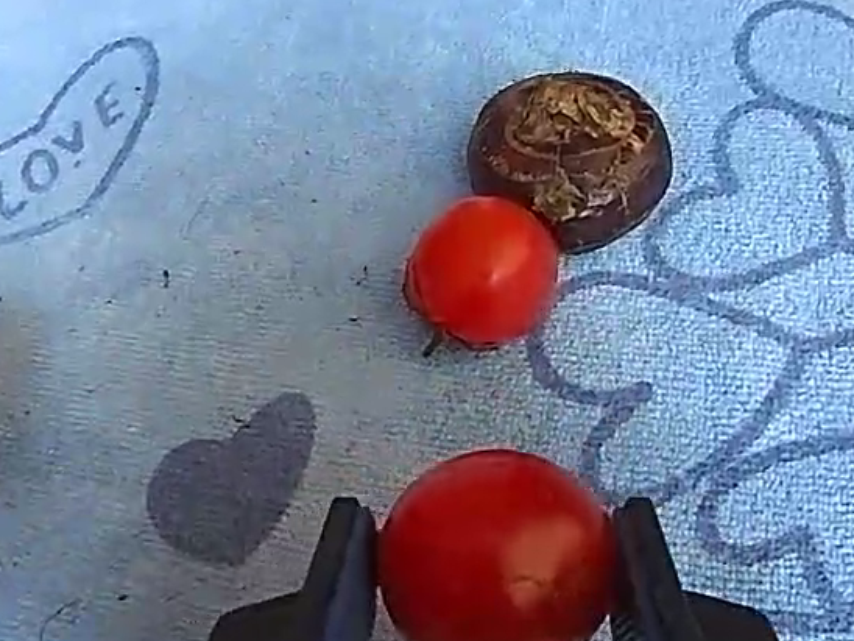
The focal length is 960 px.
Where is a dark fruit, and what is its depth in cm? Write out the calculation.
Pixel: (568, 142)
Edge pixels: (493, 98), (653, 206)
Span in the image = sqrt((653 - 493)^2 + (206 - 98)^2) = 193 px
True span: about 4.0 cm
Depth = focal length * true span / span in the image = 960 * 4.0 / 193 = 19.9 cm
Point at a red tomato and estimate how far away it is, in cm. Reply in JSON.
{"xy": [497, 551], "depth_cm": 10.5}
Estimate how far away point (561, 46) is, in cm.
23.5
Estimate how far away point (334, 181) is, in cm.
21.7
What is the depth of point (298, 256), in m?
0.204
